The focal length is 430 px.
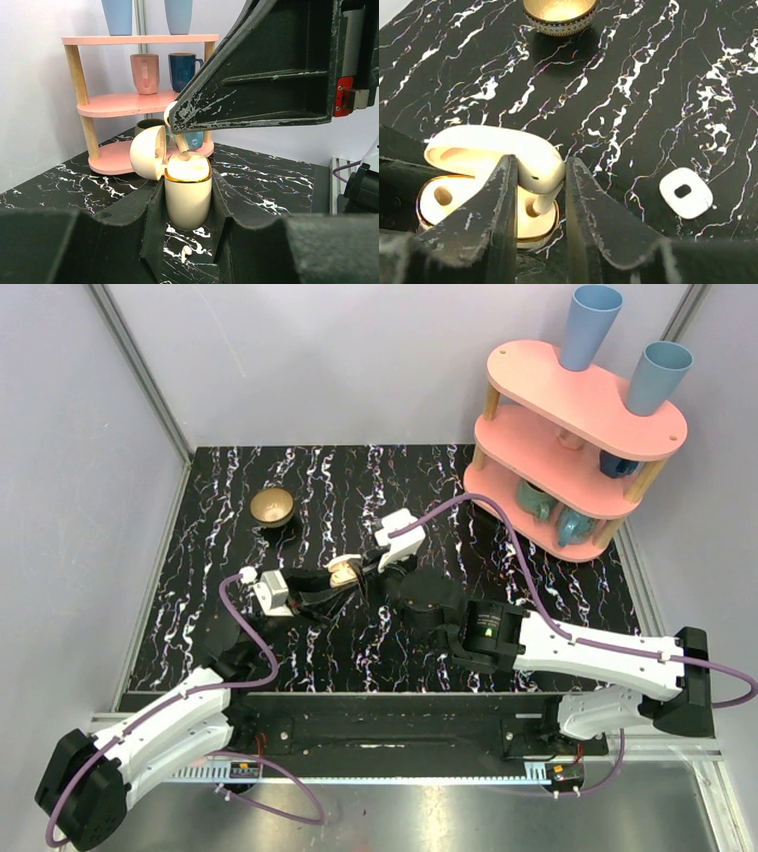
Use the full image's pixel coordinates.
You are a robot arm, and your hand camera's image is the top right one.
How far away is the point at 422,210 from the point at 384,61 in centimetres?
53.9

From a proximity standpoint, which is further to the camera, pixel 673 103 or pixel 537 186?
pixel 673 103

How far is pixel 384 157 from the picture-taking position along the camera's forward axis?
16.6 cm

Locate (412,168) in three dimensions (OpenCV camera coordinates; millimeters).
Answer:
(-63, 10, 168)

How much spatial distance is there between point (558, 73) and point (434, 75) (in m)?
0.18

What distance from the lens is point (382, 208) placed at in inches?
7.61

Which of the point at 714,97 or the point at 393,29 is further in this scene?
the point at 393,29

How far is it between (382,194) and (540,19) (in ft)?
1.37

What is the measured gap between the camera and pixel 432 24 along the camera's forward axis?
0.65 metres

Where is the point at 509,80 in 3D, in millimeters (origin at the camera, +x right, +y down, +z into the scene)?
(-83, -86, 585)

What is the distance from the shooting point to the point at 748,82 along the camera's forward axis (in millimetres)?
553

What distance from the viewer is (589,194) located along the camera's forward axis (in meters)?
0.11

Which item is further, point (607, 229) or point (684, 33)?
point (684, 33)

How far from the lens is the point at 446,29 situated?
646mm

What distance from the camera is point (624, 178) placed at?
49.9 centimetres

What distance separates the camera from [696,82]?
0.56 m

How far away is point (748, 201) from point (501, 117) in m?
0.31

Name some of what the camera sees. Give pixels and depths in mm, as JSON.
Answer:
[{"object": "cream earbud", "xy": [542, 200], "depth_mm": 163}, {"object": "case", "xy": [448, 200], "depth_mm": 162}]
